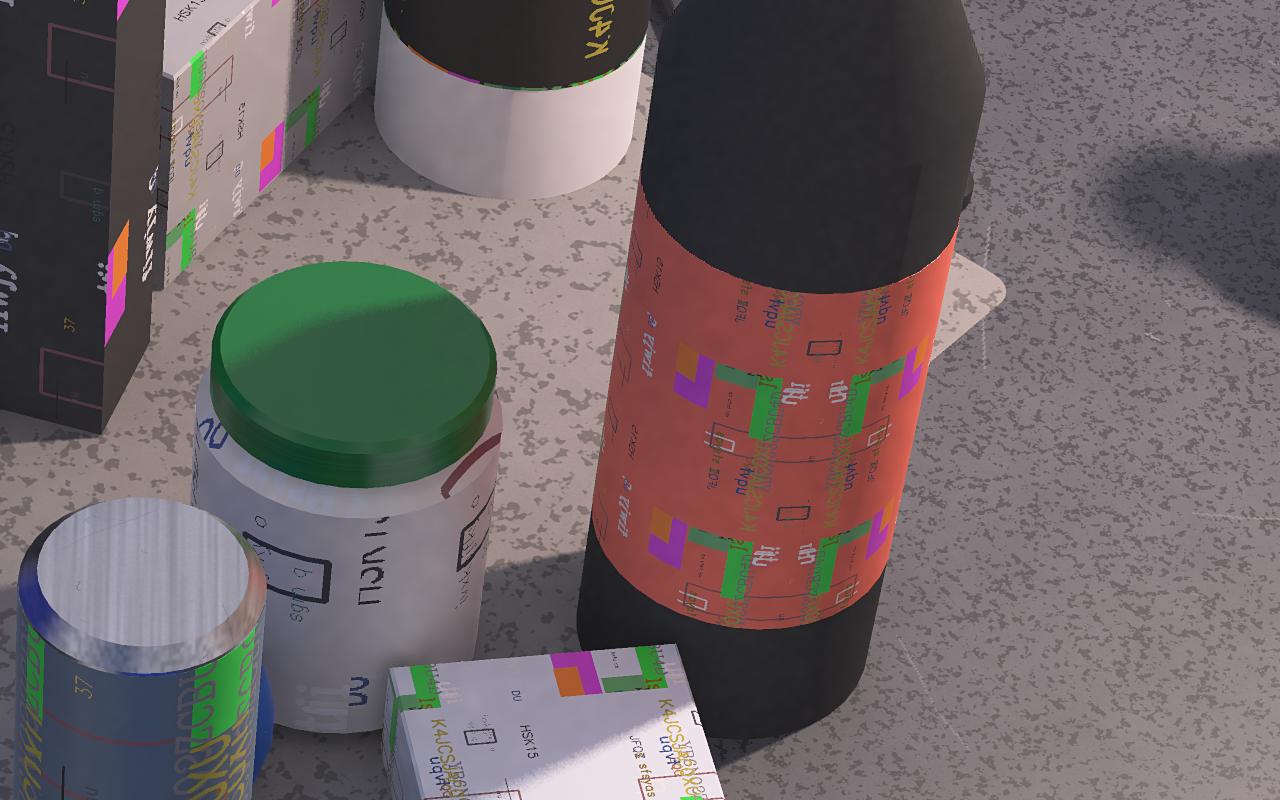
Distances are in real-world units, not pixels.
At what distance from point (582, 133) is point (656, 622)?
20.5cm

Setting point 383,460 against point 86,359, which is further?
point 86,359

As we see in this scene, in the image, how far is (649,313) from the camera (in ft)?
3.350

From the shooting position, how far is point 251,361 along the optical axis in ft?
3.370

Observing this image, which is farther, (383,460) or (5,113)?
(5,113)

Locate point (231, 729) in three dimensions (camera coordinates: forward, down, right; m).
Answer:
(0.936, 0.071, -0.088)

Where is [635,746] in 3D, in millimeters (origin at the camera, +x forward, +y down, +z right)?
(1045, 84, -1)

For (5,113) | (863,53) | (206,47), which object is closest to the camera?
(863,53)

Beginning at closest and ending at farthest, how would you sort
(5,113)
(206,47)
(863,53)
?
1. (863,53)
2. (5,113)
3. (206,47)

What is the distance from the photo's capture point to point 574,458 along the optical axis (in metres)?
1.162

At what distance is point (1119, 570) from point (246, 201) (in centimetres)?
26.7

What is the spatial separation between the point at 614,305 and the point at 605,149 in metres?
0.056

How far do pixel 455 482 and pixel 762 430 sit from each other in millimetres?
75

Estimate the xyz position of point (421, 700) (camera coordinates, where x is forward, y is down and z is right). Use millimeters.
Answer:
(1048, 73, -53)

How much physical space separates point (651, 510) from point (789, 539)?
3.5 cm

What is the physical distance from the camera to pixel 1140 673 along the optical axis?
3.695 ft

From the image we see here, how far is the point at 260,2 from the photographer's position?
1.173m

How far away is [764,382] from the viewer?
1011 millimetres

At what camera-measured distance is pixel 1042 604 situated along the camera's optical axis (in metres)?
1.141

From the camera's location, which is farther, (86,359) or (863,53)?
(86,359)

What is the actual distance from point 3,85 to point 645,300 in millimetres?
177

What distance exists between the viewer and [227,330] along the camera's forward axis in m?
1.034

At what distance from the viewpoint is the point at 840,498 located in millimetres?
1042
